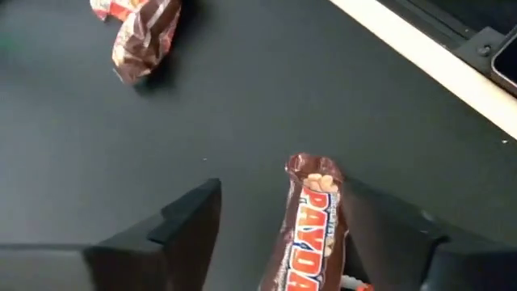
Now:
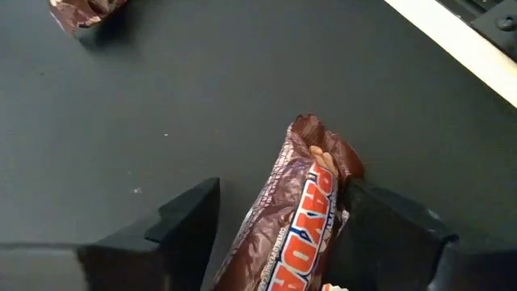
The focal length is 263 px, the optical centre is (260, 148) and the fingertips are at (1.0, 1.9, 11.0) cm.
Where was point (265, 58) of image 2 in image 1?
[278, 100]
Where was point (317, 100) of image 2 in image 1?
[321, 129]
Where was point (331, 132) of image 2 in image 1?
[327, 158]
